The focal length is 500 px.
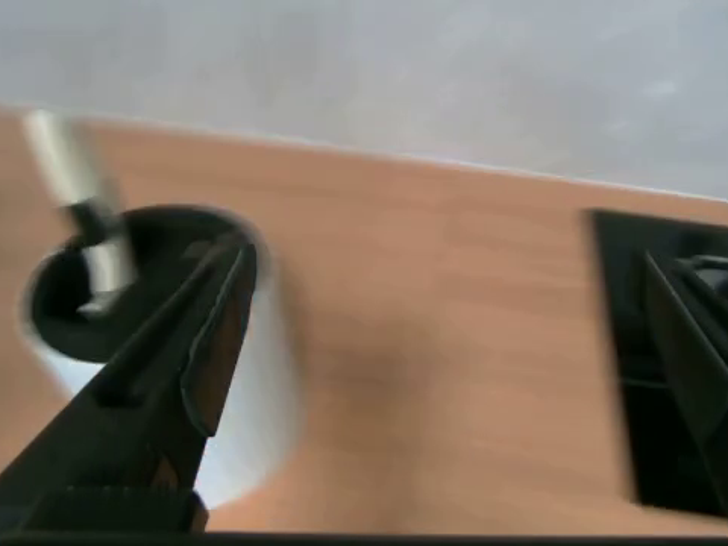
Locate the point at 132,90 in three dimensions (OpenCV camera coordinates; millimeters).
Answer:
(-369, -293, 827)

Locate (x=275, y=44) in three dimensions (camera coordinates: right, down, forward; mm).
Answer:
(-126, -326, 721)

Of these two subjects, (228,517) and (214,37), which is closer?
(228,517)

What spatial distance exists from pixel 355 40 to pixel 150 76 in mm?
338

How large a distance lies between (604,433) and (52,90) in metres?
0.96

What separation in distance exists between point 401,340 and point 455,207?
266 mm

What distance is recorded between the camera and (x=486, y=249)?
66.2 centimetres

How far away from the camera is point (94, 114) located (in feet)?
2.88

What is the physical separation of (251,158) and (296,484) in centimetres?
55.2

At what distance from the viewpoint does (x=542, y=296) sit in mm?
594

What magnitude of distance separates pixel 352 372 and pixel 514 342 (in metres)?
0.18

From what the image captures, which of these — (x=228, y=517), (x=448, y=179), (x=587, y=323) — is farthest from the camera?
(x=448, y=179)

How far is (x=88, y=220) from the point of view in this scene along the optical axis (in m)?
0.28

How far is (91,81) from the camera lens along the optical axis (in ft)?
2.73

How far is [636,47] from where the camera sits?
61.2 centimetres

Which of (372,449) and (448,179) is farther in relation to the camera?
(448,179)

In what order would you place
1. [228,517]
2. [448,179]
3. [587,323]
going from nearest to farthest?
[228,517] < [587,323] < [448,179]

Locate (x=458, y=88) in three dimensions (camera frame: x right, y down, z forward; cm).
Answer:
(13.7, -26.5, 70.4)

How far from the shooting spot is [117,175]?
80.9 centimetres

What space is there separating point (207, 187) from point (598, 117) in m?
0.59

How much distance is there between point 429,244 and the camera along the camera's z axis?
0.67 metres

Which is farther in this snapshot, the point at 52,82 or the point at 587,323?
the point at 52,82

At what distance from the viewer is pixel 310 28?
2.277ft
